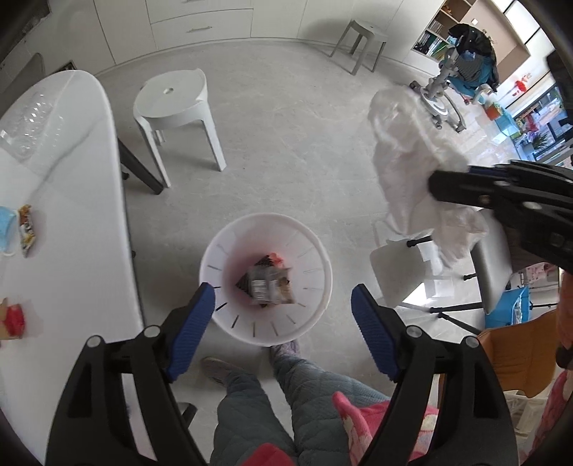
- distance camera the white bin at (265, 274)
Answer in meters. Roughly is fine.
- Around 0.59 meters
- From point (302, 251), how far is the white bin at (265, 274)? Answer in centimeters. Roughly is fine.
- Around 15 centimeters
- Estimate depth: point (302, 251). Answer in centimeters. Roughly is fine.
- Around 50 centimeters
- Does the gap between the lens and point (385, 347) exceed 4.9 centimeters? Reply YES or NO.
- YES
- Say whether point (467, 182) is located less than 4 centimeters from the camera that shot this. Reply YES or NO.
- NO
